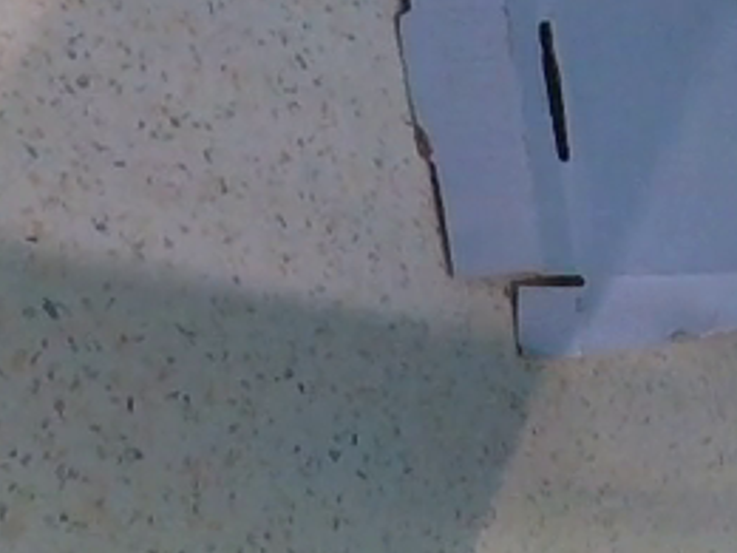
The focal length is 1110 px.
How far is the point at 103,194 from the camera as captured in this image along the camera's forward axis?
0.844 ft

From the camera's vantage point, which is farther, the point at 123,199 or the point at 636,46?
the point at 636,46

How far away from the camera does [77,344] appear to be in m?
0.241

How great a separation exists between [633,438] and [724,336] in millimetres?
109

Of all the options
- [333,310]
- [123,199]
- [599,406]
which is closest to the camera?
[123,199]

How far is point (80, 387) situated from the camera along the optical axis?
0.239m

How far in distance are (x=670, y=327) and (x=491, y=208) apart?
133 millimetres

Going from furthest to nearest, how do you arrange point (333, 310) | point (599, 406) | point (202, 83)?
point (599, 406) → point (333, 310) → point (202, 83)

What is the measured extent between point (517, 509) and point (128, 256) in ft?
0.555

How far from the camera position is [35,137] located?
0.245 m

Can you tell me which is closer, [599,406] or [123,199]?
[123,199]

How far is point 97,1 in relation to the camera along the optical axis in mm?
270

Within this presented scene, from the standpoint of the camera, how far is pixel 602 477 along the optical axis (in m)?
0.412

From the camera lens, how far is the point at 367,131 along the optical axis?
0.345 meters

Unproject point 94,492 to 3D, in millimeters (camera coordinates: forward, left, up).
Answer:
(235, 60, -47)

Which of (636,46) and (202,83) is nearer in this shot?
(202,83)

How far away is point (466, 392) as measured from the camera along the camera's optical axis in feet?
1.170

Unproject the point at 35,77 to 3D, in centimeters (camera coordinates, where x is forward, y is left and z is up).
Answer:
(24.9, 7.6, 4.6)

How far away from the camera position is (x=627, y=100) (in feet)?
1.497

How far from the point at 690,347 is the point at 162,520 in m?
0.306

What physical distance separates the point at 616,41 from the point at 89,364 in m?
0.284

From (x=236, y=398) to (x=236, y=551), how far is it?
1.51 inches

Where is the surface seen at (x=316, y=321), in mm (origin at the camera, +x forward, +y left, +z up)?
(307, 15, -13)
